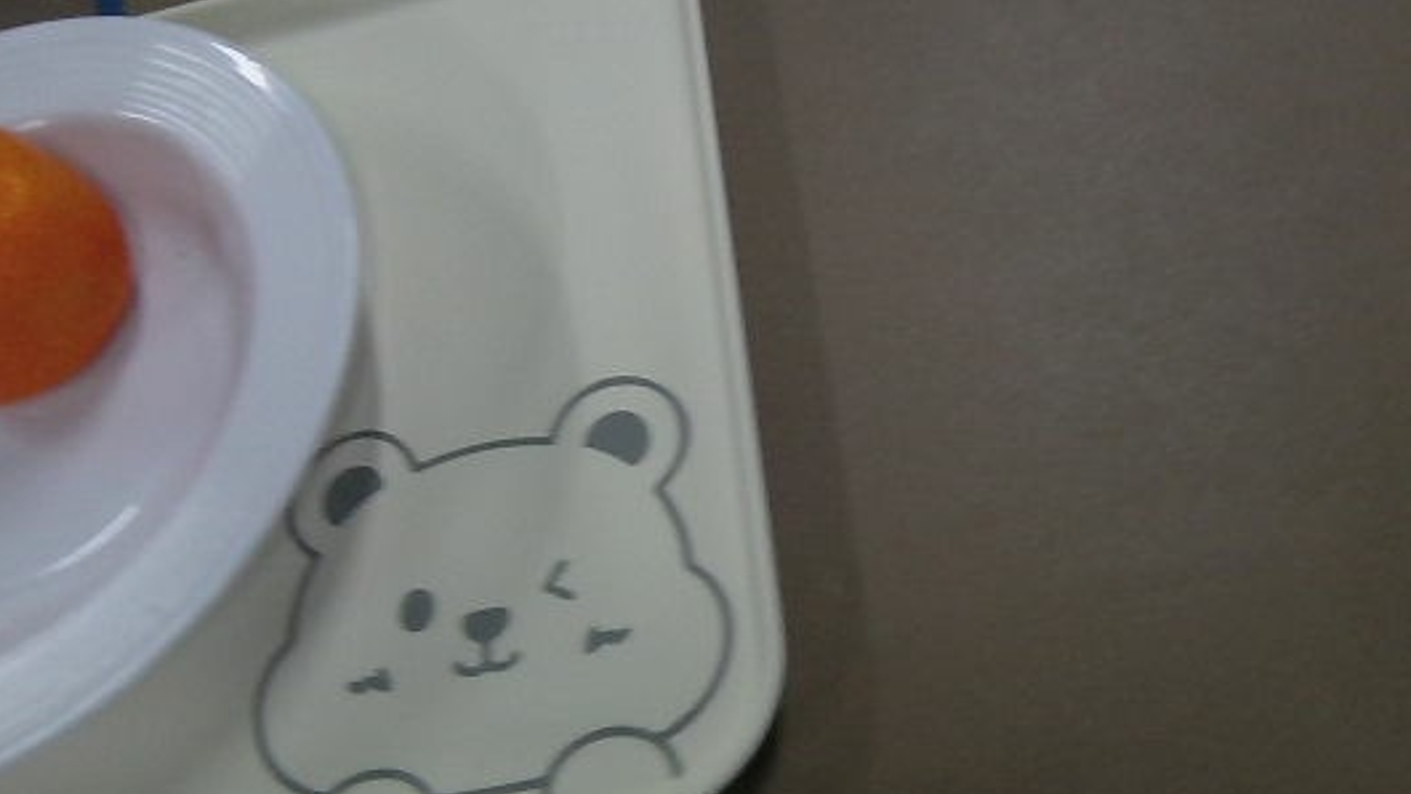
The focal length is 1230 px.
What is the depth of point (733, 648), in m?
0.28
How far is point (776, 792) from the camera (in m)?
0.27
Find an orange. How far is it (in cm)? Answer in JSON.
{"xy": [27, 241], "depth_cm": 31.1}
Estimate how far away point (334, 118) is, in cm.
36.4
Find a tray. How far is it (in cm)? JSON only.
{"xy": [501, 638], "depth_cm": 29.0}
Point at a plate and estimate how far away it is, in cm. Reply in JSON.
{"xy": [99, 507], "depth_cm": 32.4}
